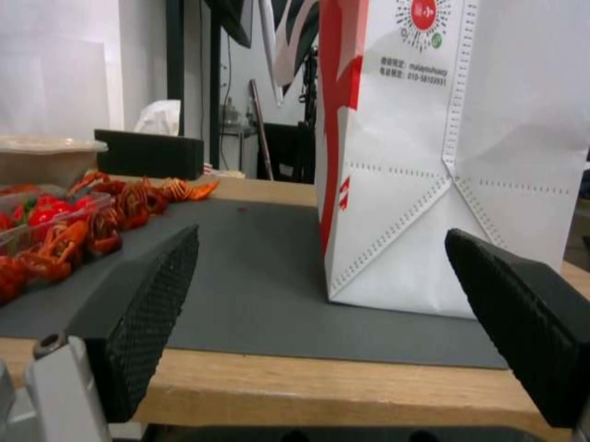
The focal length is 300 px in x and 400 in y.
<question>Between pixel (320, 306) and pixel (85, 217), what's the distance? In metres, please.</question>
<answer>0.283 m</answer>
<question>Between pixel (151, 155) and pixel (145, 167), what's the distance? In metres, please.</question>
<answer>0.029 m</answer>
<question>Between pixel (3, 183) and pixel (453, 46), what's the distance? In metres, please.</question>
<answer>0.589 m</answer>
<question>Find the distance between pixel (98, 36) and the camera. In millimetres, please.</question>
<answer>748 mm</answer>
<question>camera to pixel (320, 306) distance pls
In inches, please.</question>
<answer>10.4 in</answer>
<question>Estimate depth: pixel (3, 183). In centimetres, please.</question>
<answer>42.9 cm</answer>
